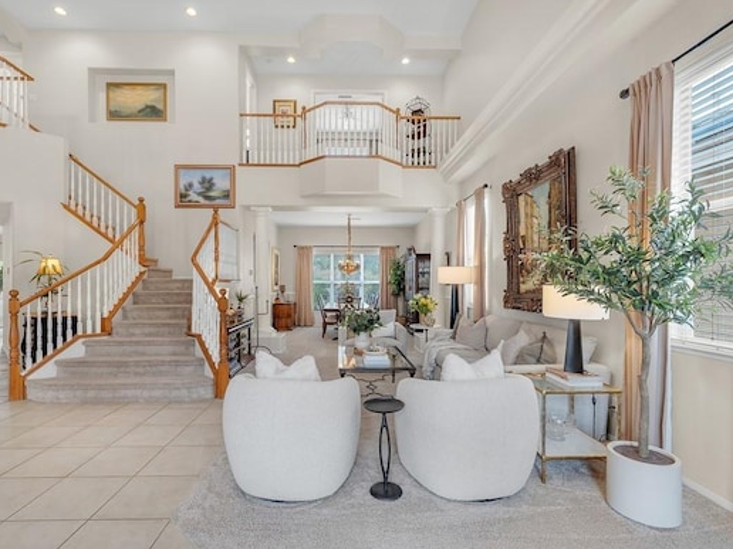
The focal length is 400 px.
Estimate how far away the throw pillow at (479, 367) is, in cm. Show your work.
Opposite edges: (441, 368), (503, 363)
Real size ≈ 37.8 cm
Apparent size = √((503 − 441)² + (368 − 363)²) = 62 px
Depth = focal length × real size / apparent size = 400 × 37.8 / 62 = 243.9 cm
